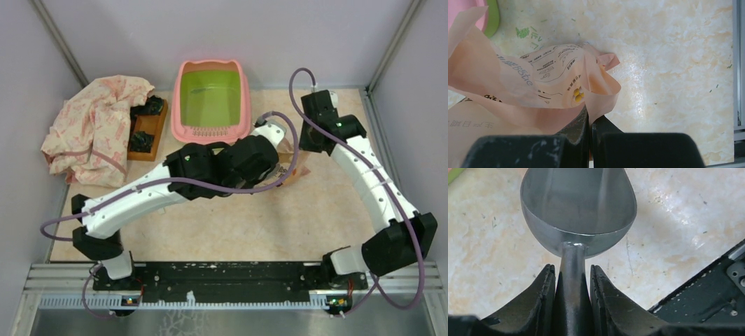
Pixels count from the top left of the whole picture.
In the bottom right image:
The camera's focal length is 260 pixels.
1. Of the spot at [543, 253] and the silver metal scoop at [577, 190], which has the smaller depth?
the silver metal scoop at [577, 190]
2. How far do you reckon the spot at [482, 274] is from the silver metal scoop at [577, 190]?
0.375 meters
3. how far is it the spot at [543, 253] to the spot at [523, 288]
0.073 meters
